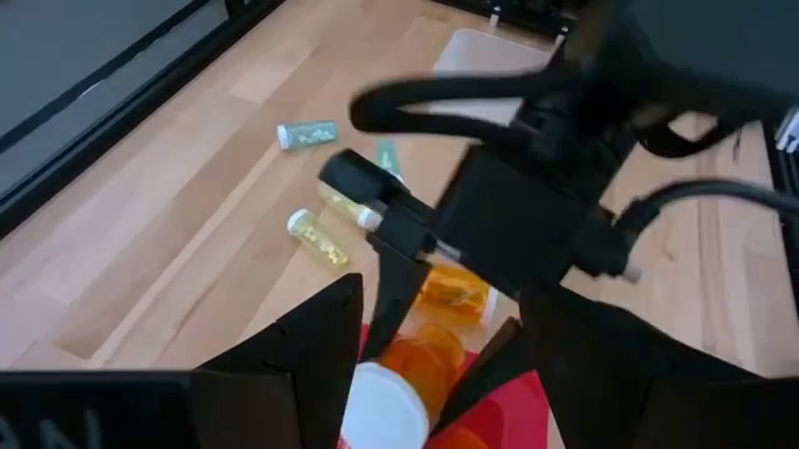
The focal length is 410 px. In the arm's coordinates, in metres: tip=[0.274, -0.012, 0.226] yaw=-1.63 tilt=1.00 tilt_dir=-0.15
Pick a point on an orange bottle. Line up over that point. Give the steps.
Orange bottle: at (388, 393)
Spot straight below the gripper: (373, 445)
Error right in the image ≈ -0.005 m, ignoring height (the point only appears right of the landing spot because of the viewpoint)
Error up in the image ≈ -0.003 m
Image right, in the arm's axes = (cos(yaw), sin(yaw)) = (cos(-1.63), sin(-1.63)) = (-0.059, -0.998)
Image up, in the arm's axes = (-sin(yaw), cos(yaw)) = (0.998, -0.059)
Move = error right × image right + error up × image up = -0.005 × (-0.059, -0.998) + (-0.003) × (0.998, -0.059) = (-0.003, 0.005) m
Target = tip + move = (0.274, -0.012) + (-0.003, 0.005) = (0.271, -0.007) m
Distance to move = √((-0.003)² + 0.005²) = 0.006 m
Lined up before the move (within 0.02 m)? 0.006 < 0.02, so yes
